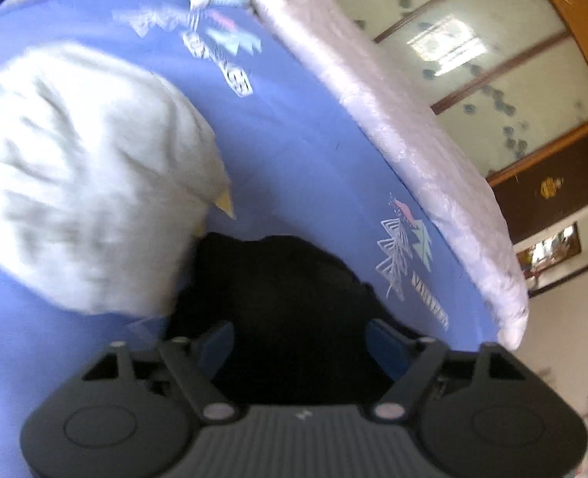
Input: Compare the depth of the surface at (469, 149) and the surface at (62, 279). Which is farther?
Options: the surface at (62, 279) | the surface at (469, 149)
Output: the surface at (469, 149)
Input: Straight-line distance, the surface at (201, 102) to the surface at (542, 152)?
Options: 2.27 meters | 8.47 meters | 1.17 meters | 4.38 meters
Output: 2.27 meters
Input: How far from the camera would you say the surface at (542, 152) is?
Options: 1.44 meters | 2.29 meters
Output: 1.44 meters
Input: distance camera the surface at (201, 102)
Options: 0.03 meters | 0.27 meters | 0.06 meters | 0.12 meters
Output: 0.27 meters
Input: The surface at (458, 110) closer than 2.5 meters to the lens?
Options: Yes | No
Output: Yes
